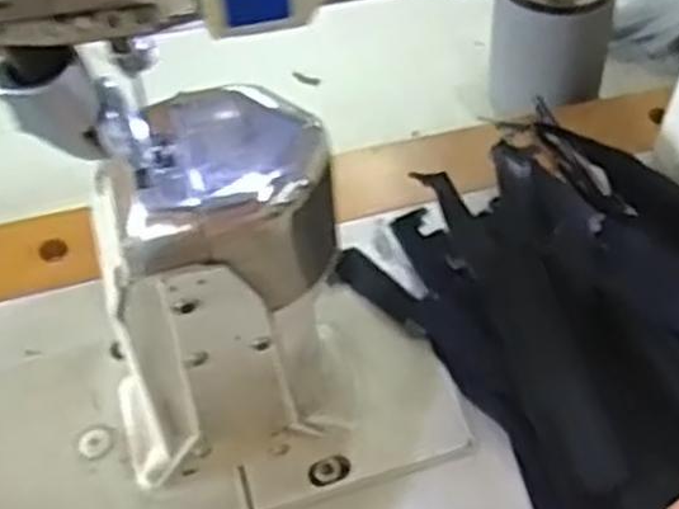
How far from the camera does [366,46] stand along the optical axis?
25.41 inches

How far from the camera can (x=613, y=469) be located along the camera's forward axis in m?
0.398

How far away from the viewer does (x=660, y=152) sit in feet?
1.621

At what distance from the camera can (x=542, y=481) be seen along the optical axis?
0.406 metres

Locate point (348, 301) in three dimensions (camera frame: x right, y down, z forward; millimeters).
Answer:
(6, 22, 450)

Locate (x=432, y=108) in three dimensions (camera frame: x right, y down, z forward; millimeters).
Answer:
(61, -95, 599)

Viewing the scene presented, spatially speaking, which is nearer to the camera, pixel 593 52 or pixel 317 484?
pixel 317 484

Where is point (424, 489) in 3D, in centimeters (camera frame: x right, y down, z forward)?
(3.8, 10.2, 40.9)

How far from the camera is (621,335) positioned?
1.378 feet

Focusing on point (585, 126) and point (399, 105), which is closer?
point (585, 126)

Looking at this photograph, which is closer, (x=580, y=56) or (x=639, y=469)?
(x=639, y=469)

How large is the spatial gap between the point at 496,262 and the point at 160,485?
17.5cm

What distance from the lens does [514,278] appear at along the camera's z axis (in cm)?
43.3

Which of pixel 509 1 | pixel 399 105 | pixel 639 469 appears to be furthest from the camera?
pixel 399 105

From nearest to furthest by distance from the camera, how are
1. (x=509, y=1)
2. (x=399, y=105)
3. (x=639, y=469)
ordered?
(x=639, y=469), (x=509, y=1), (x=399, y=105)

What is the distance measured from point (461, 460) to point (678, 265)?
0.136 metres

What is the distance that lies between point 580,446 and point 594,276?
8.0 centimetres

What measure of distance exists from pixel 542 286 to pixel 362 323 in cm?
8.7

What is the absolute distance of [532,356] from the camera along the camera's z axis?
42.4 cm

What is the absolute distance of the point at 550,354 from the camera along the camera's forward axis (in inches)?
16.60

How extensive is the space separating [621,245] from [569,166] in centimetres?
7.3

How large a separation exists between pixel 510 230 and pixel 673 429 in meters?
0.119

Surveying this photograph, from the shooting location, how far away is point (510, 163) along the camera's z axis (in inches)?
17.85
